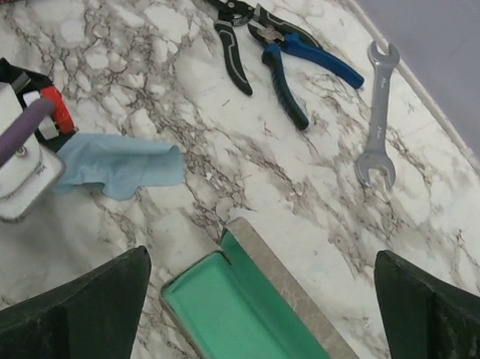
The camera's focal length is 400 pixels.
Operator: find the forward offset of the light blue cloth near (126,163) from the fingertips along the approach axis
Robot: 18.7 cm.
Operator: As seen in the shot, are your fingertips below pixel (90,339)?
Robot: No.
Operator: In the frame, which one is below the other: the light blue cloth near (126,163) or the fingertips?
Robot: The fingertips.
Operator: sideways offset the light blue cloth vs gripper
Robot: Left: 13.2 cm.
